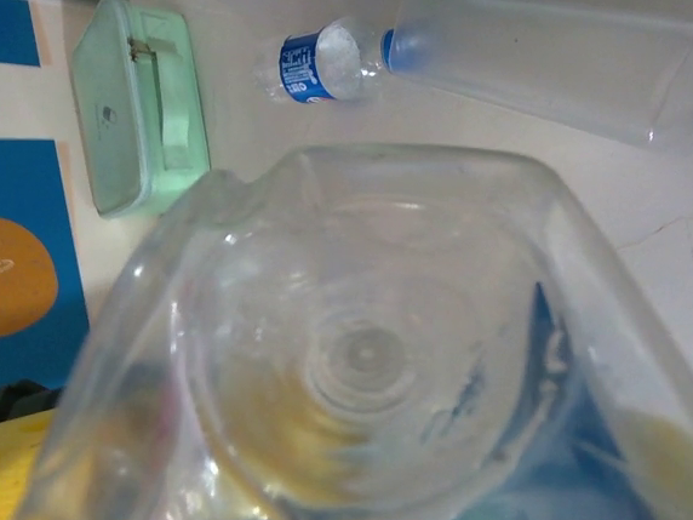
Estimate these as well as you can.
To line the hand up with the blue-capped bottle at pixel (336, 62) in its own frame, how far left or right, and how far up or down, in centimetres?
Left: 1 centimetre, then up: 4 centimetres.

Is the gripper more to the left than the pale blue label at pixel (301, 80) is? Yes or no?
no

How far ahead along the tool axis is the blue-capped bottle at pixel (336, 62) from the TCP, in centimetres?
Approximately 32 centimetres.

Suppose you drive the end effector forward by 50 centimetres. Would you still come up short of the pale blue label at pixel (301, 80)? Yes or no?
no

